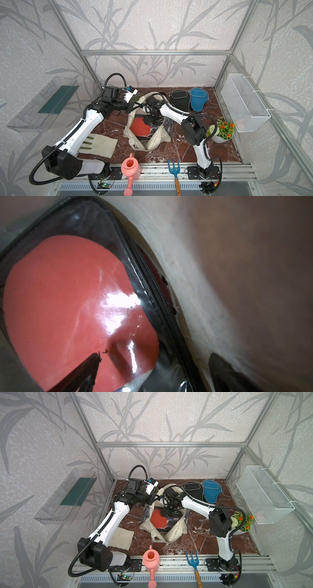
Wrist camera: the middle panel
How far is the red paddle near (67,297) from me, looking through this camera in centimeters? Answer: 11.2
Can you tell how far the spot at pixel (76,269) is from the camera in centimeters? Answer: 10.8
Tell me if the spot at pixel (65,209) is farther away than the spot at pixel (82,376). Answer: Yes
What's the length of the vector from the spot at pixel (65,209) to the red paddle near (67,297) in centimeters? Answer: 7.8
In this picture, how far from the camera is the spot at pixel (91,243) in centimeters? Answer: 10.6
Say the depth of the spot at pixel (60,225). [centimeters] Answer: 10.4
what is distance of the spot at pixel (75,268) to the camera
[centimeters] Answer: 10.8
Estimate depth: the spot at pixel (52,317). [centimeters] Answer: 11.4
